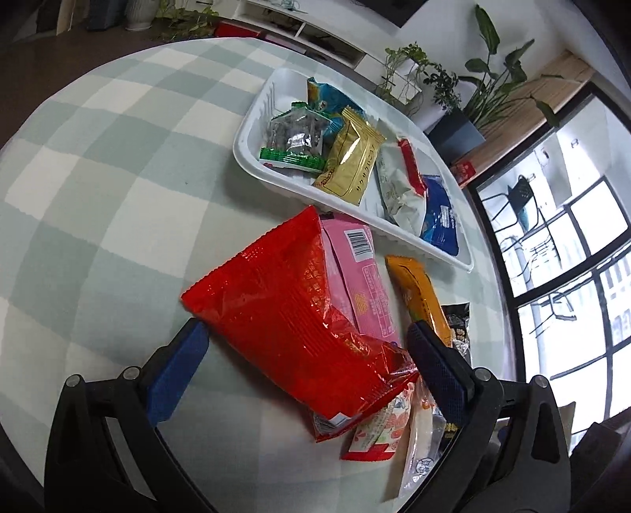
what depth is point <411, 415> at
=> 150 millimetres.
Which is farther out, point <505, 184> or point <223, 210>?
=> Point <505, 184>.
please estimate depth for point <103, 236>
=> 111 millimetres.
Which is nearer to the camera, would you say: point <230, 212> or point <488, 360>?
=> Point <230, 212>.
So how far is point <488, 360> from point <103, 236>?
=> 460 millimetres.
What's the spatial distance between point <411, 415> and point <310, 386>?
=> 116 millimetres.
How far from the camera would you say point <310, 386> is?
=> 101 millimetres.
